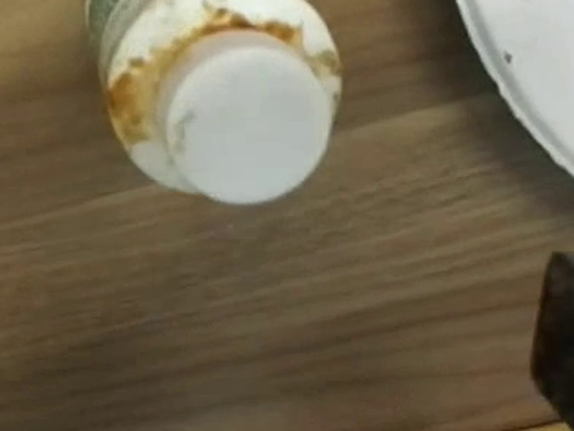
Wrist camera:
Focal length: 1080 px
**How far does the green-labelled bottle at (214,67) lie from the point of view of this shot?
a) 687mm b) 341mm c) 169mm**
c

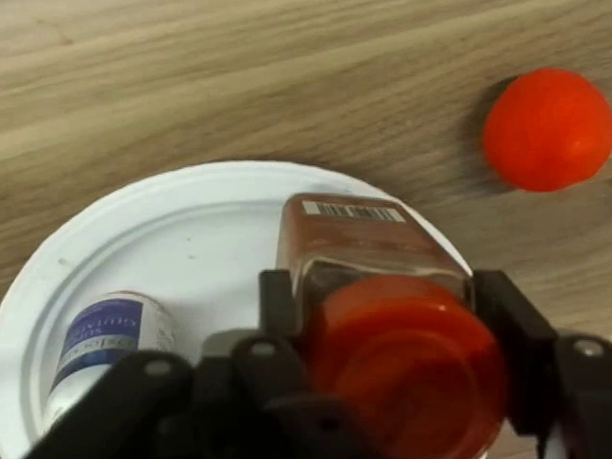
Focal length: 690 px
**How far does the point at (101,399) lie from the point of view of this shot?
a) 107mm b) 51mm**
a

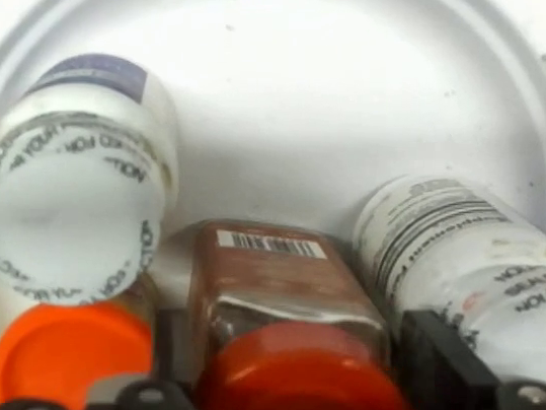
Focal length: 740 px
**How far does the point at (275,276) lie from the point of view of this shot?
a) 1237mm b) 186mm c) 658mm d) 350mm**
b

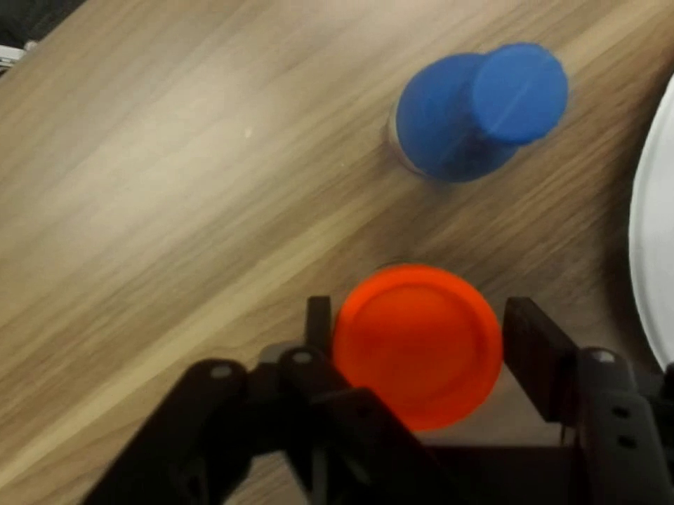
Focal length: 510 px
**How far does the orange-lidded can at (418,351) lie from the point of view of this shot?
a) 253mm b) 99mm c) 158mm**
c

